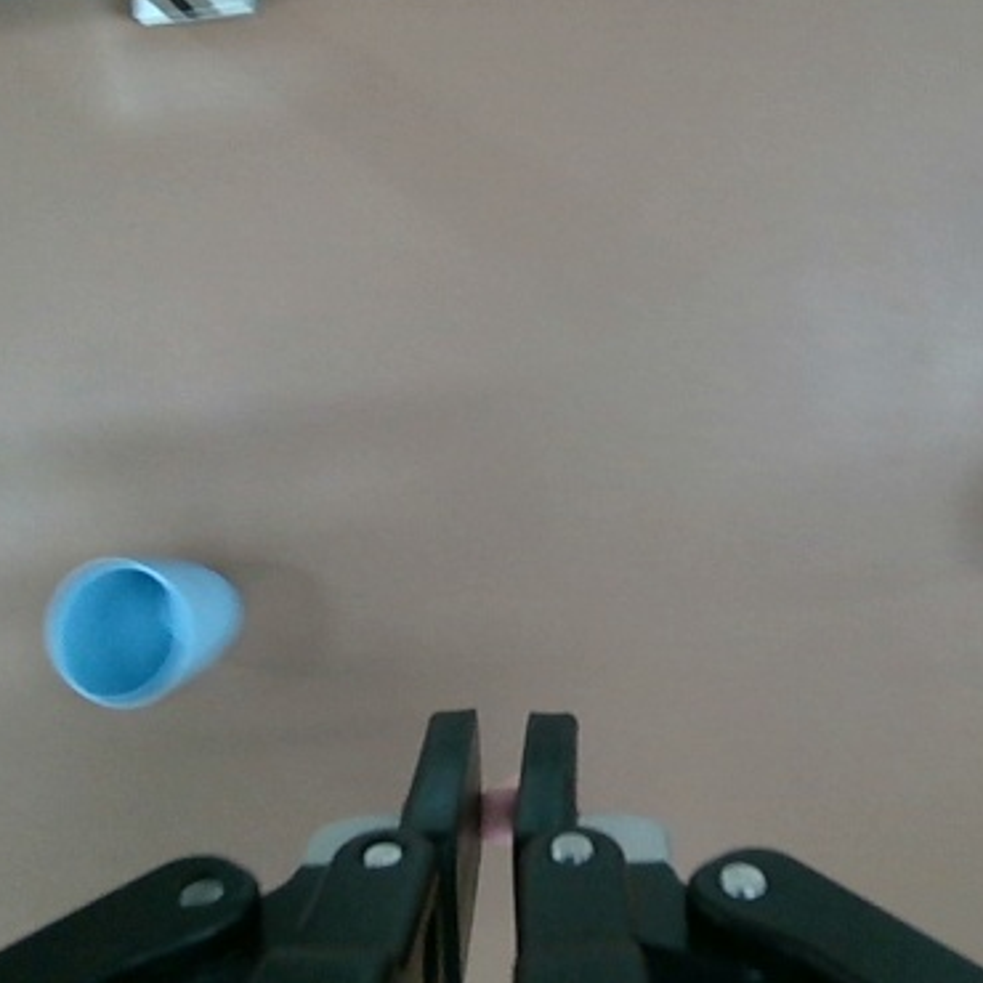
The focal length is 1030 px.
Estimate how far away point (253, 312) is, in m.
0.68
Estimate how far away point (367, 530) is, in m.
0.66
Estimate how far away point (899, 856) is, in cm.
61.8
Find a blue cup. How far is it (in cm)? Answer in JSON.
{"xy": [134, 628], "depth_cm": 63.1}
